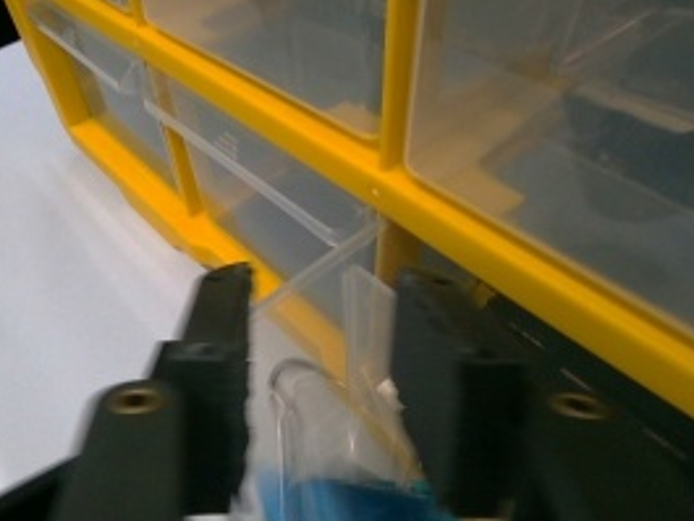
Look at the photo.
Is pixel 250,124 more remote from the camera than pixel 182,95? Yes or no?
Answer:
no
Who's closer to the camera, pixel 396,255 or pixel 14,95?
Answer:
pixel 396,255
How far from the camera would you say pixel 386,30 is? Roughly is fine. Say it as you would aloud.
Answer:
twelve centimetres
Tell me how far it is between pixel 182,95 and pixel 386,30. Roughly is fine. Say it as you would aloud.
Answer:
eleven centimetres
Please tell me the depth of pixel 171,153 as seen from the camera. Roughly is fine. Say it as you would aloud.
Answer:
twenty-four centimetres
